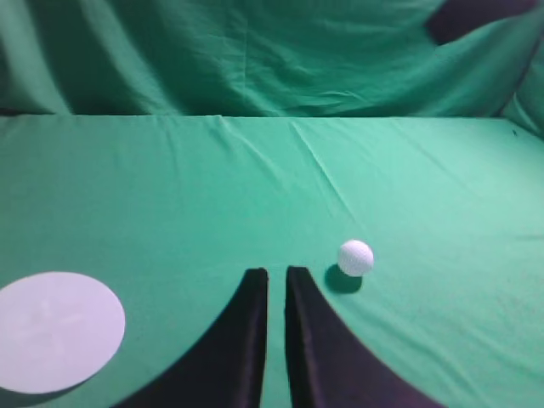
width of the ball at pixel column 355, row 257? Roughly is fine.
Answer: Looks like 4 centimetres.
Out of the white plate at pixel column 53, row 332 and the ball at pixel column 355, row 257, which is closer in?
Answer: The white plate is in front.
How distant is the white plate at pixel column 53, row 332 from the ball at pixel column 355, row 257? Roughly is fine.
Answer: Around 29 centimetres, point to point.
